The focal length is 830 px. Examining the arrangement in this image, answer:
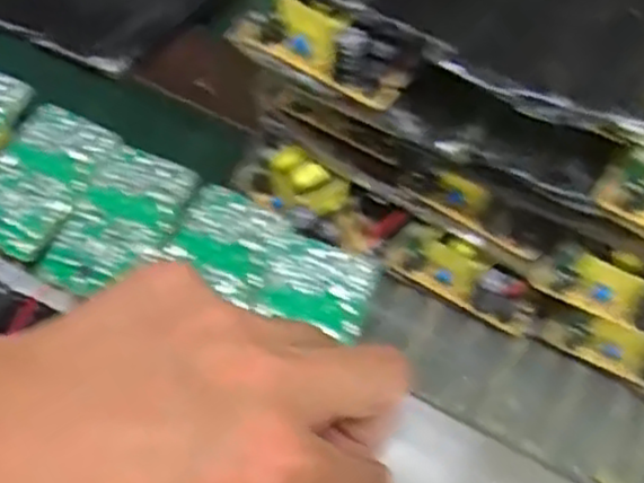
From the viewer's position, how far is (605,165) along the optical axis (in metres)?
0.29

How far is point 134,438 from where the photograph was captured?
19.9 cm

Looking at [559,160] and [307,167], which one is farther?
[307,167]

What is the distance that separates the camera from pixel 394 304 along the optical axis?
373 mm

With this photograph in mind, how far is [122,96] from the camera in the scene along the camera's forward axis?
437 mm

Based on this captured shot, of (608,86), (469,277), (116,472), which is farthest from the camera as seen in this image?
(469,277)

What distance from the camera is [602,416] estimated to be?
0.34 metres

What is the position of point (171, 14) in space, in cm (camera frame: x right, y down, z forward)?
(-8.3, -12.5, 45.3)

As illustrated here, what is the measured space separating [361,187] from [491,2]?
4.09 inches

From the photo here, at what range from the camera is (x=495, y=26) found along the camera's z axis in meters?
0.28

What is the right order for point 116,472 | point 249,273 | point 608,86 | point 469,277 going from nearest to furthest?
point 116,472 < point 608,86 < point 249,273 < point 469,277

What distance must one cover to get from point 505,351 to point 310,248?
110 mm

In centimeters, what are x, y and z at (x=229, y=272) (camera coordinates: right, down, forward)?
(-3.4, 1.1, 30.1)

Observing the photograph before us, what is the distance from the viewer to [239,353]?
215 mm

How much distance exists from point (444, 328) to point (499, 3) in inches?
5.53

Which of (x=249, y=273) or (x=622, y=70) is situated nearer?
(x=622, y=70)

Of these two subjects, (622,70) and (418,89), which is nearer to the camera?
(622,70)

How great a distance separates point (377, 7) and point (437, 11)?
0.81 inches

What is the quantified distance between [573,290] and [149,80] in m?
0.24

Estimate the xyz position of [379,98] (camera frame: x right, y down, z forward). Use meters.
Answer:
(0.021, -0.052, 0.303)

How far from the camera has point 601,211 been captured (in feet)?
0.94

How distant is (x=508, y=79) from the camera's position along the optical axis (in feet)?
0.91

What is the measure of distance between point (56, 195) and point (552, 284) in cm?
19.8
